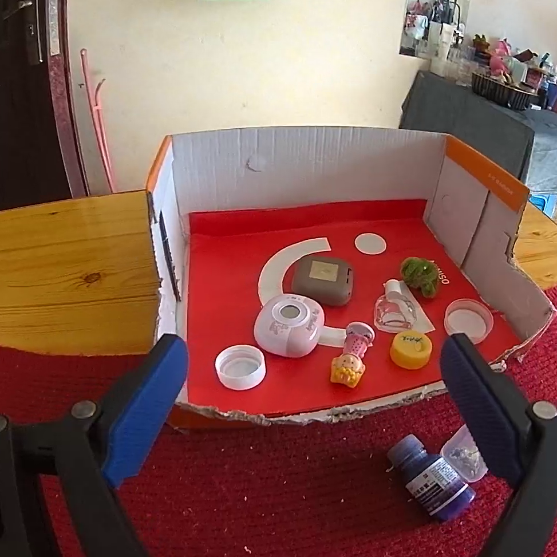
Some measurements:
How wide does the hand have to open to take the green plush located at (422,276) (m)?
roughly 0.036 meters

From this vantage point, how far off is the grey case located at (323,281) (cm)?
roughly 25.6 centimeters

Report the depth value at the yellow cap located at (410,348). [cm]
roughly 21.4 centimeters

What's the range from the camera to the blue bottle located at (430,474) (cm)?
roughly 14.1 centimeters

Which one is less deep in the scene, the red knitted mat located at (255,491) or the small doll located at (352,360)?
the red knitted mat

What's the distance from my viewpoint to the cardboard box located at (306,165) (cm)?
roughly 30.5 centimeters

